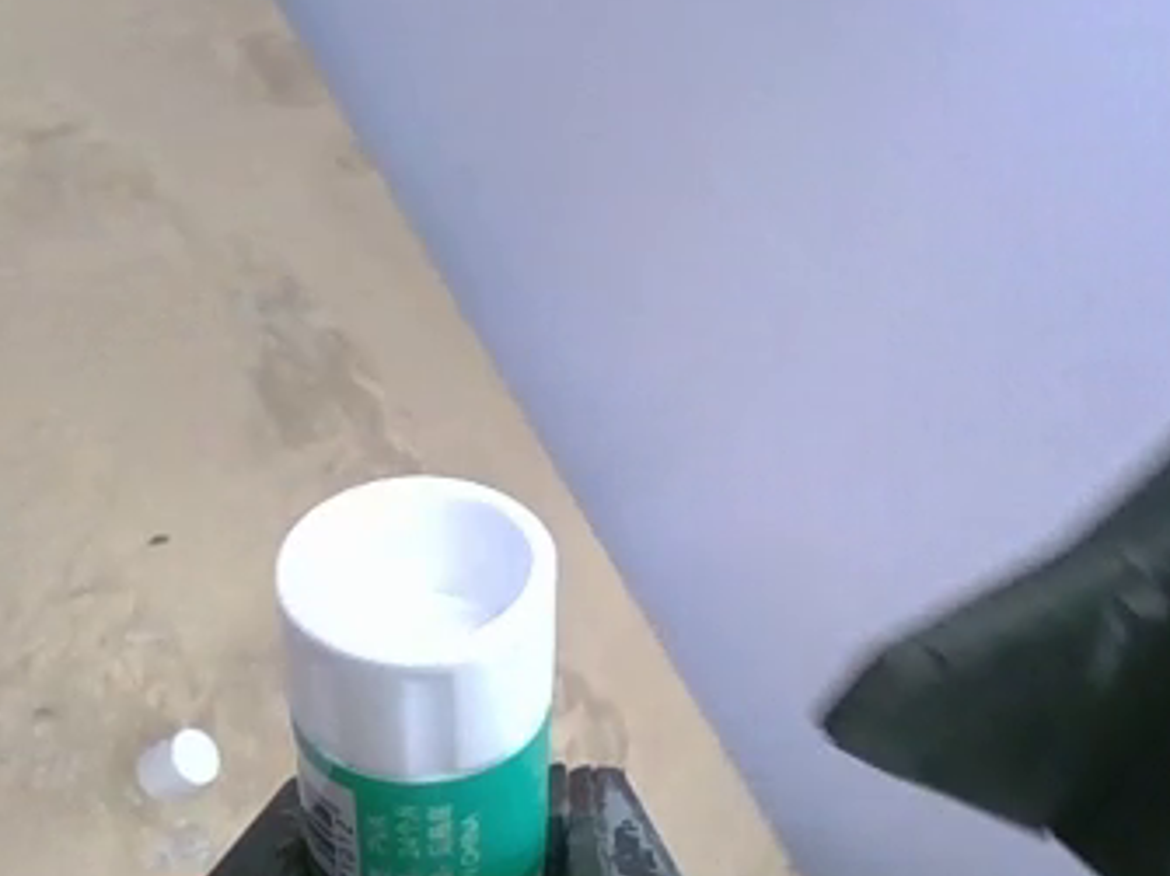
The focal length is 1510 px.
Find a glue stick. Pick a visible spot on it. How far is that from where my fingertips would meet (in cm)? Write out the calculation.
Where the fingertips would meet: at (466, 790), depth: about 14.8 cm
Glue stick: at (417, 563), depth: about 10.6 cm
Forward = object depth - fingertip depth = 10.6 - 14.8 = -4.2 cm
Right of the fingertips: about -0.1 cm
Down from the fingertips: about -2.3 cm
Distance = sqrt(forward^2 + right^2 + down^2) = sqrt((-4.2)^2 + (-0.1)^2 + (-2.3)^2) = 4.8 cm
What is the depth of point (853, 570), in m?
0.79
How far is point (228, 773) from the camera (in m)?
0.54
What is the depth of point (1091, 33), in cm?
65.7
